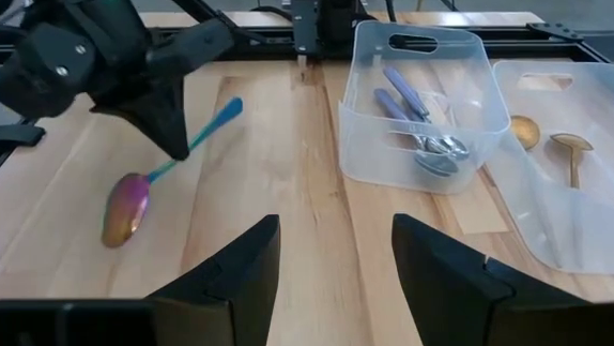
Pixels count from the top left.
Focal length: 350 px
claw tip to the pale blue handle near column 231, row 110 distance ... 12.6 inches
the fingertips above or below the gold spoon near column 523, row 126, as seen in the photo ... below
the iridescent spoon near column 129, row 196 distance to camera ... 11.5 inches
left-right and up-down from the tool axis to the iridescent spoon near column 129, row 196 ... 6.4 inches to the left, 2.8 inches down
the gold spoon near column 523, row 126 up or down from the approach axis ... down
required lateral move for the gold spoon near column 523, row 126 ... right
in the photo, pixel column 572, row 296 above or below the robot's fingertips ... below
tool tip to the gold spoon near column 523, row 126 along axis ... 10.5 inches
